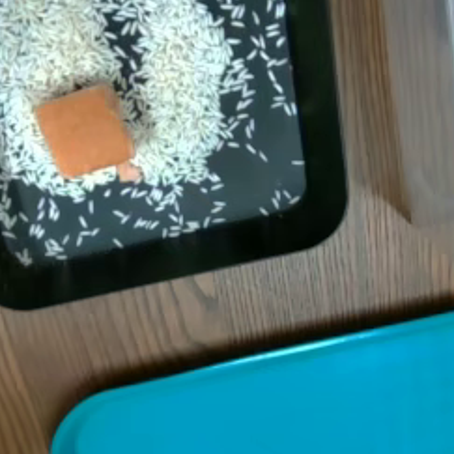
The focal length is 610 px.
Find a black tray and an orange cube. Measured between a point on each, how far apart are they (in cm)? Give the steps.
Black tray: pixel (27, 288), depth ≈ 32.5 cm
Orange cube: pixel (79, 122), depth ≈ 28.1 cm
Difference in the image plane ≈ 8.5 cm
Depth difference = 32.5 - 28.1 = 4.4 cm
Straight-line distance = sqrt(difference in the image plane^2 + depth difference^2) = sqrt(8.5^2 + 4.4^2) = 9.6 cm
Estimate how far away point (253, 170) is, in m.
0.322
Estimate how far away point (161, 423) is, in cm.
37.4
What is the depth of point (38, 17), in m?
0.284
